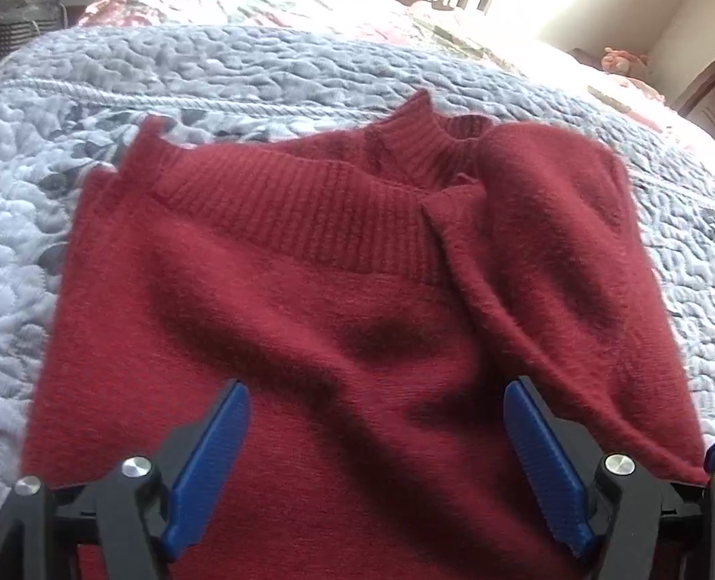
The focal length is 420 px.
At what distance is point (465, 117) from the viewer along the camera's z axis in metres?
0.288

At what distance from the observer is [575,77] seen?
100.8 cm

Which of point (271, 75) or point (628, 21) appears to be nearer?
point (271, 75)

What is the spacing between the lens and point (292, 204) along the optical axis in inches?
8.56

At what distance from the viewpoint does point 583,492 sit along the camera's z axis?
0.066 metres

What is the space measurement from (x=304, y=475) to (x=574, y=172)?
209 mm

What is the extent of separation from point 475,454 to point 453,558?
0.154 feet

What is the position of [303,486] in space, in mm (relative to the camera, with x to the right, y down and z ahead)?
(-21, 75, 144)

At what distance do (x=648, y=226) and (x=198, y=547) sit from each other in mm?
381

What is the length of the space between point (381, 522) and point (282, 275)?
0.121 m

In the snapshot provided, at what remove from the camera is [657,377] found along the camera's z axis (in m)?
0.149

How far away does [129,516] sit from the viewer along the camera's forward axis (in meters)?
0.058

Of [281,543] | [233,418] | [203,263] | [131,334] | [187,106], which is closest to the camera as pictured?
[233,418]

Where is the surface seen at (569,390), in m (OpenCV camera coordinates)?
(0.084, 0.041, 0.146)

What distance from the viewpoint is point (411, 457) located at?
0.519 ft

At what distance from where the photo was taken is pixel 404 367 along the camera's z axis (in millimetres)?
185

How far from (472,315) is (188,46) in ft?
1.118

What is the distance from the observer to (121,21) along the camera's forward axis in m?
0.684

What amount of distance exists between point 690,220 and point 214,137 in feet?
1.411

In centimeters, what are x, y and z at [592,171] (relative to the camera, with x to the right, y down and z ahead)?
(13.9, -6.9, 21.1)

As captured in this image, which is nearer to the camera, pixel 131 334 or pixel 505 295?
pixel 131 334

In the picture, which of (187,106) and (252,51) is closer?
(187,106)

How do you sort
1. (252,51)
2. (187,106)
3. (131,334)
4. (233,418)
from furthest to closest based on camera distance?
(252,51) → (187,106) → (131,334) → (233,418)
